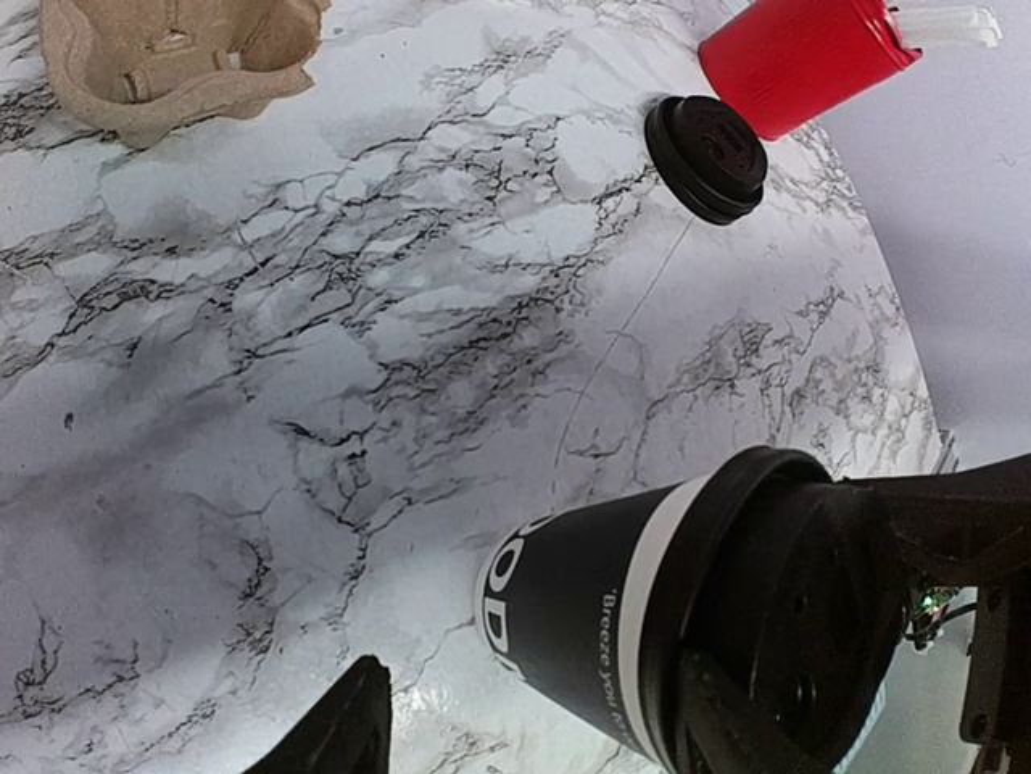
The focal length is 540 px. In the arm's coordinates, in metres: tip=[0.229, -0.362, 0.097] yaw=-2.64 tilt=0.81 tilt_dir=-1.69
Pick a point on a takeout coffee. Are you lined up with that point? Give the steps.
Takeout coffee: pixel (572, 621)
Going straight down, the gripper lands at: (388, 603)
Error right in the image ≈ 0.022 m
Error up in the image ≈ 0.006 m (as if seen from straight overhead; perspective puts the point's pixel below the landing spot)
Image right, in the arm's axes = (cos(yaw), sin(yaw)) = (cos(-2.64), sin(-2.64)) = (-0.877, -0.481)
Image up, in the arm's axes = (-sin(yaw), cos(yaw)) = (0.481, -0.877)
Move = error right · image right + error up · image up = 0.022 · (-0.877, -0.481) + 0.006 · (0.481, -0.877) = (-0.016, -0.016) m
New position = tip + move = (0.229, -0.362) + (-0.016, -0.016) = (0.213, -0.378) m
Distance to move = √((-0.016)² + (-0.016)²) = 0.023 m
Lined up (within 0.02 m)? 0.023 ≥ 0.02, so no
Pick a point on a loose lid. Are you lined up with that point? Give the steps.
Loose lid: pixel (706, 157)
Going straight down, the gripper lands at: (388, 603)
Error right in the image ≈ 0.166 m
Error up in the image ≈ 0.224 m
Image right, in the arm's axes = (cos(yaw), sin(yaw)) = (cos(-2.64), sin(-2.64)) = (-0.877, -0.481)
Image up, in the arm's axes = (-sin(yaw), cos(yaw)) = (0.481, -0.877)
Move = error right · image right + error up · image up = 0.166 · (-0.877, -0.481) + 0.224 · (0.481, -0.877) = (-0.038, -0.276) m
New position = tip + move = (0.229, -0.362) + (-0.038, -0.276) = (0.191, -0.638) m
Distance to move = √((-0.038)² + (-0.276)²) = 0.279 m
Lined up (within 0.02 m)? 0.279 ≥ 0.02, so no
